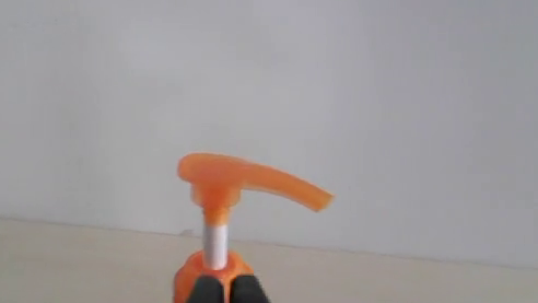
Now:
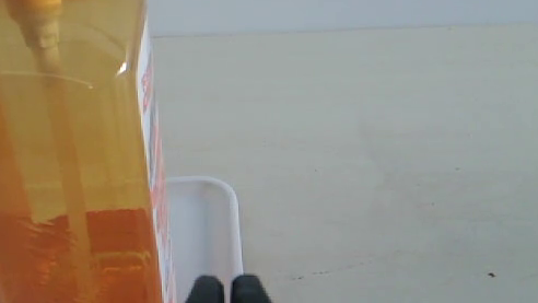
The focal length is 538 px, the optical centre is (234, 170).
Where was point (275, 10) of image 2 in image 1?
[391, 241]
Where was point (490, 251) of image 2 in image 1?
out of view
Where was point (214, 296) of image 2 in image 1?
on the gripper
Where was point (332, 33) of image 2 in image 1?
[448, 270]
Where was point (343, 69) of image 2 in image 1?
out of view
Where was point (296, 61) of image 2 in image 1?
[410, 299]
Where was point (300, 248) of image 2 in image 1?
out of view
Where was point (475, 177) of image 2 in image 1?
out of view
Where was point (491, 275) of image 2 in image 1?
out of view
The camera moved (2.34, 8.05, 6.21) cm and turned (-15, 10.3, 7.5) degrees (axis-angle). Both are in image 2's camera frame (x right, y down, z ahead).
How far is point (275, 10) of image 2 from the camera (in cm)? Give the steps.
In image 1: (391, 241)
Lens distortion: small
With the camera's turn undone = (391, 241) rotated by (15, -10.3, -7.5) degrees = (289, 85)
Parallax in y = 85 - 10 = 75 px
Pixels from centre = 85 - 170 = -85 px
Depth = (focal length · move down - pixels from centre · move ahead) / parallax = (538 · 8.05 - (-85) · 6.21) / 75 = (4330.9 - (-527.85)) / 75 = 4858.75 / 75 = 64.8 cm
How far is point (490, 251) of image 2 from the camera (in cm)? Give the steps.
In image 1: out of view, so can't triangulate
Estimated depth ≈ 36.4 cm
